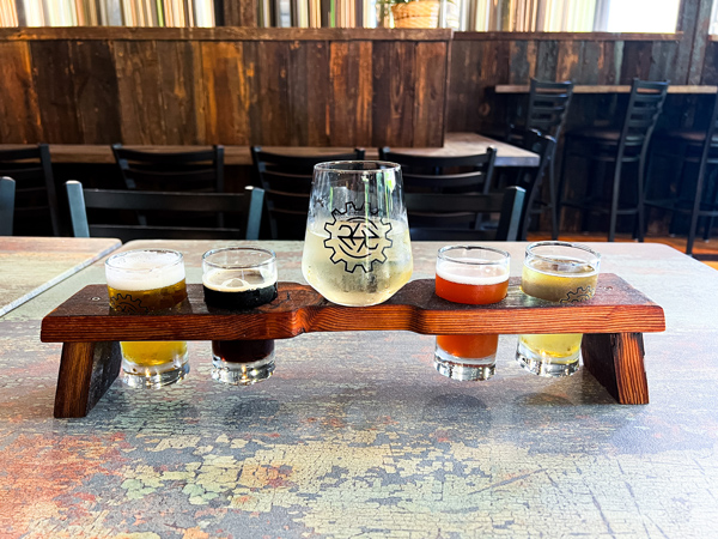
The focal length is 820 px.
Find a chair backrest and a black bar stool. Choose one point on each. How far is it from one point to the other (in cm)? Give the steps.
Chair backrest: at (166, 205), depth ≈ 199.1 cm
Black bar stool: at (616, 156), depth ≈ 377.2 cm
Difference in the image plane ≈ 168.9 cm
Depth difference = 377.2 − 199.1 = 178.1 cm
Total distance = √(difference in the image plane² + depth difference²) = √(168.9² + 178.1²) = 245.5 cm
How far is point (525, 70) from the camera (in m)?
4.344
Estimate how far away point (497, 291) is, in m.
1.323
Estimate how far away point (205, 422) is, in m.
1.279
